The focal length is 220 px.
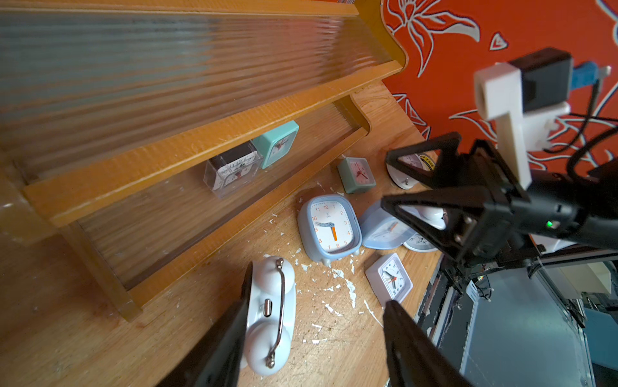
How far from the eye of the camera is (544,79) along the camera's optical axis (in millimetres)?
164

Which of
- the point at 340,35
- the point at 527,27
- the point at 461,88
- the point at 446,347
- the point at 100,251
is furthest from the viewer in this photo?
the point at 461,88

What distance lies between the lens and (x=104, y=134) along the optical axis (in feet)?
0.399

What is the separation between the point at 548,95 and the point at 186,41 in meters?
0.289

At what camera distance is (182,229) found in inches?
10.03

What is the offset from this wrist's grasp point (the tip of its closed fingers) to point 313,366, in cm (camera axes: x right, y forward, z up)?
(0.2, 17.1, -15.6)

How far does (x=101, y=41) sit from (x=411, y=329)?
22.9cm

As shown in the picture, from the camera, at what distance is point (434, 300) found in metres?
0.419

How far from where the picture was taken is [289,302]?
197 millimetres

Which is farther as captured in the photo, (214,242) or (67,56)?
(214,242)

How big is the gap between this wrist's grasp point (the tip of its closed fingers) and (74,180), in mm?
127

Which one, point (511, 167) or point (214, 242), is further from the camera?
point (214, 242)

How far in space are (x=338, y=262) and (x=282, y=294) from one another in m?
0.179

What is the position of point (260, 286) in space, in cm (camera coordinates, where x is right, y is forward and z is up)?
(-4.6, 19.1, -8.2)

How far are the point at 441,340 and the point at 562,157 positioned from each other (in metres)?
0.582

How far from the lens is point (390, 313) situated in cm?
8.4

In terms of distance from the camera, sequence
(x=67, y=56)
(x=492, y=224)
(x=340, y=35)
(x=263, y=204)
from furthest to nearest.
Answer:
(x=340, y=35) > (x=263, y=204) > (x=492, y=224) > (x=67, y=56)

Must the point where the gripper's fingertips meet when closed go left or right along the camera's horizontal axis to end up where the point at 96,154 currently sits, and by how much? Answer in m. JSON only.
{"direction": "left", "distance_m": 0.116}

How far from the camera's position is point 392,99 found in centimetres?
69.6

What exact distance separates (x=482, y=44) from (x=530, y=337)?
71.9 centimetres

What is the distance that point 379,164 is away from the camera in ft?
1.684

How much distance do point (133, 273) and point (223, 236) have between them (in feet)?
0.293

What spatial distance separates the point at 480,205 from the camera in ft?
0.591

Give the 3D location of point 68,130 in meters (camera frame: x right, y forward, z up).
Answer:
(-0.129, 0.114, 0.028)

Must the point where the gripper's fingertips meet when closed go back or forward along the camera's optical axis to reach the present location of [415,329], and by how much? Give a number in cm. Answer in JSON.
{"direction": "back", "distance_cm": 2.2}

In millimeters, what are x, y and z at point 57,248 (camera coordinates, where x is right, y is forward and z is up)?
(-237, 200, -54)

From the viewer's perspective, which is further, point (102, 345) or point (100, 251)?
point (100, 251)
